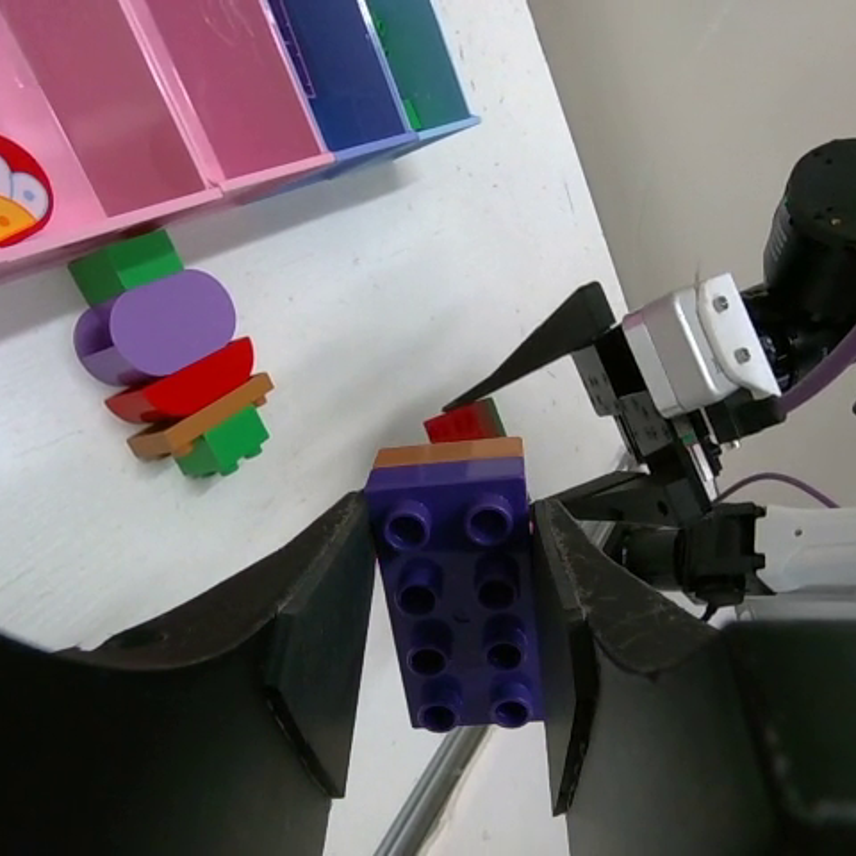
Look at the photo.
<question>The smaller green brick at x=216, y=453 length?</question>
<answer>0.043 metres.</answer>
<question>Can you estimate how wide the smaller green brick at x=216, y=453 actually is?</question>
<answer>0.020 metres.</answer>
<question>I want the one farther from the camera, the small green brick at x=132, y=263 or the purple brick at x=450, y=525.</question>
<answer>The small green brick.</answer>
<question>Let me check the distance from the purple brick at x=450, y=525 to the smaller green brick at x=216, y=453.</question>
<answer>0.211 metres.</answer>
